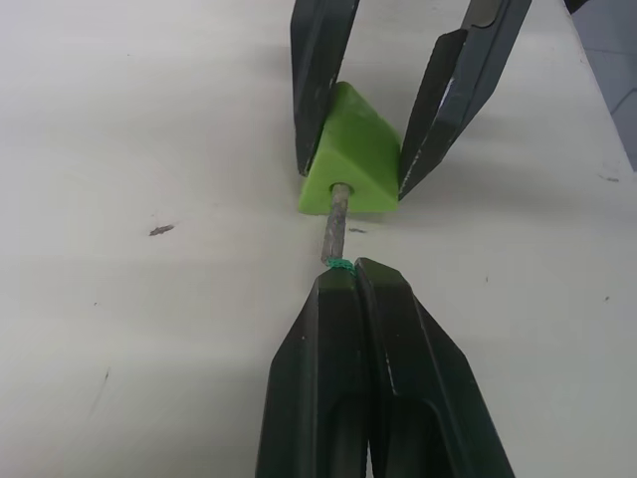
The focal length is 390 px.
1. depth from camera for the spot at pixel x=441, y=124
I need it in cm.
10.4cm or so.
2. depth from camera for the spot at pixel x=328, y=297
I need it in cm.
7.5cm or so.
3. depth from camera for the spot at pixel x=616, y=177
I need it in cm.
15.5cm or so.
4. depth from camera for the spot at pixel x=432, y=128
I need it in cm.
10.5cm or so.
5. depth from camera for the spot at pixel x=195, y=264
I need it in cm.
12.1cm or so.
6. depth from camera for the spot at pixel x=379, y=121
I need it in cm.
12.2cm or so.
